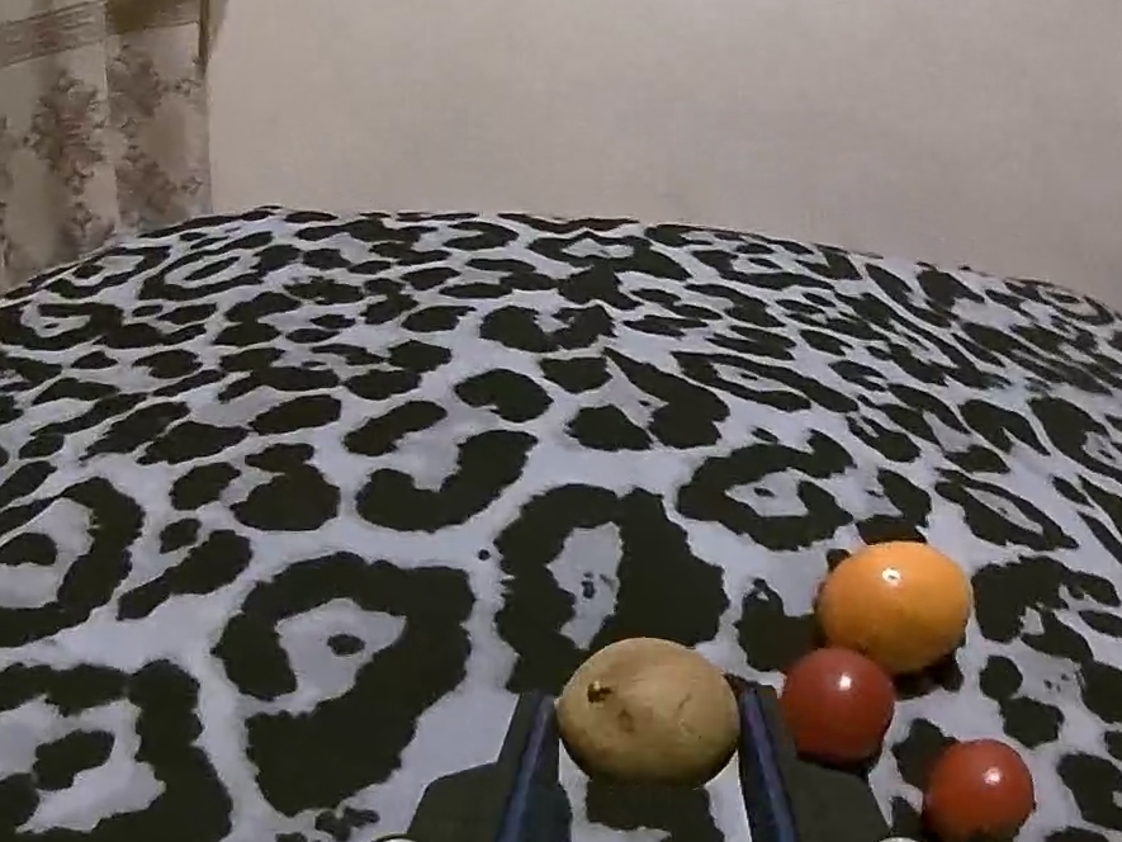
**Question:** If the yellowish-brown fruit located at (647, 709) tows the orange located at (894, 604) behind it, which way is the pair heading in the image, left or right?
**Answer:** left

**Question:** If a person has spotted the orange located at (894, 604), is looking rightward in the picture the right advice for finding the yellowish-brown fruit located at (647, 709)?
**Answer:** no

